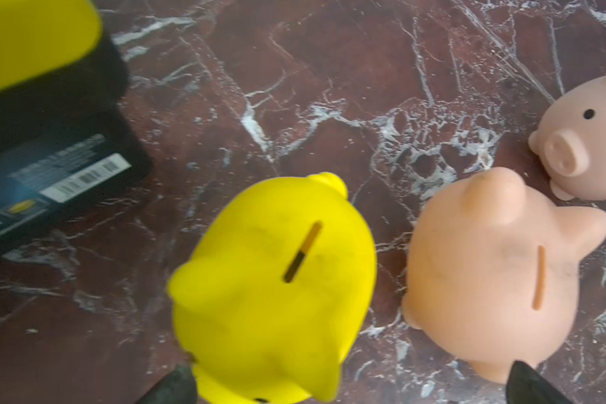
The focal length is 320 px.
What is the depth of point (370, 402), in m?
0.224
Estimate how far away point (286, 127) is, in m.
0.273
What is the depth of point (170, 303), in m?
0.213
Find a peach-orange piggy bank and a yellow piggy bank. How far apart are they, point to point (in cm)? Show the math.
Peach-orange piggy bank: at (499, 247), depth ≈ 17.6 cm
Yellow piggy bank: at (271, 293), depth ≈ 13.6 cm
Gap across the image ≈ 11.8 cm
Depth gap = 17.6 - 13.6 = 4.0 cm
Straight-line distance = √(gap across the image² + depth gap²) = √(11.8² + 4.0²) = 12.5 cm
